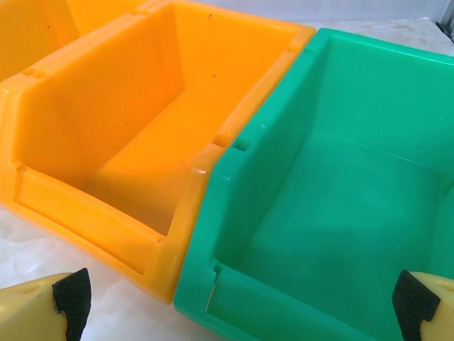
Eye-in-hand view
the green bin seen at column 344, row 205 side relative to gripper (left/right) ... right
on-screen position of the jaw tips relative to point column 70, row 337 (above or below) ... above
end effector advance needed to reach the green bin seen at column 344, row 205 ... 11 cm
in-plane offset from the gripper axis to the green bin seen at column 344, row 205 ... 7 cm right / 4 cm down
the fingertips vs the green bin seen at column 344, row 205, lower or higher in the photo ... lower
